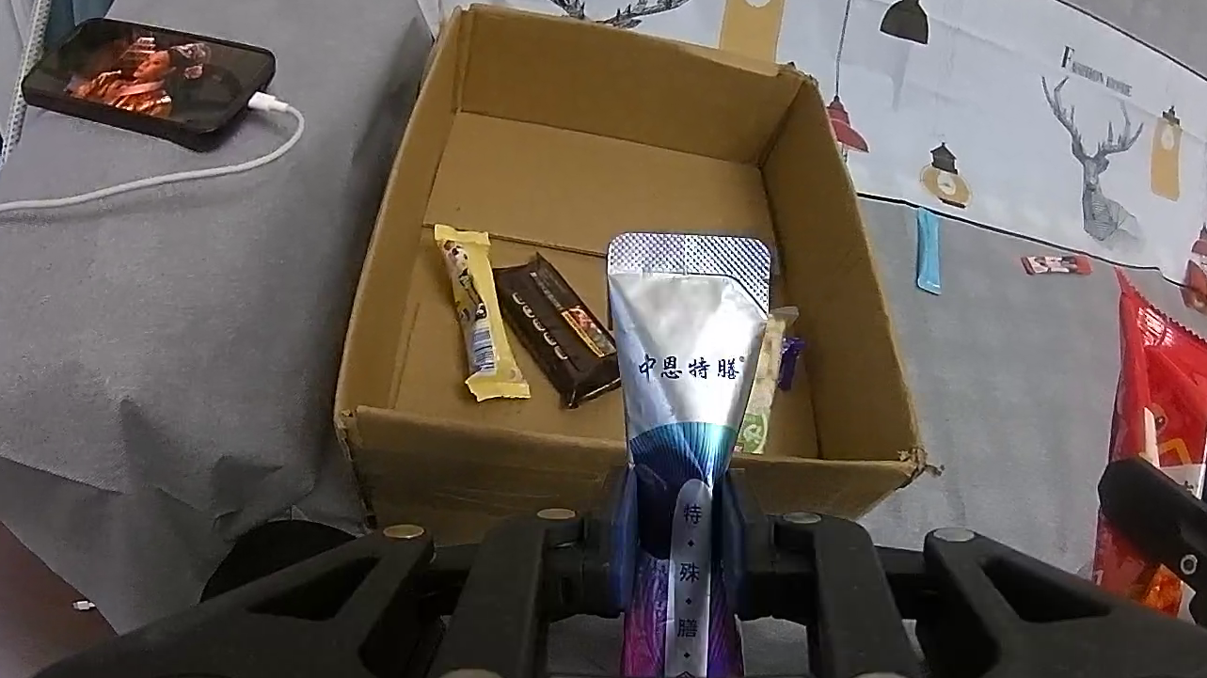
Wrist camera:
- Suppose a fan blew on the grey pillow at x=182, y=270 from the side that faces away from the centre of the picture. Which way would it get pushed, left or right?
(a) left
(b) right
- b
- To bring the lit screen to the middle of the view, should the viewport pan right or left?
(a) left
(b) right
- a
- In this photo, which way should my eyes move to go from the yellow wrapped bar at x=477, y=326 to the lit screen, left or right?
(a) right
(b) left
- b
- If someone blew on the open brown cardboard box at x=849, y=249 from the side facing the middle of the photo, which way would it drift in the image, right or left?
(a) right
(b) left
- a
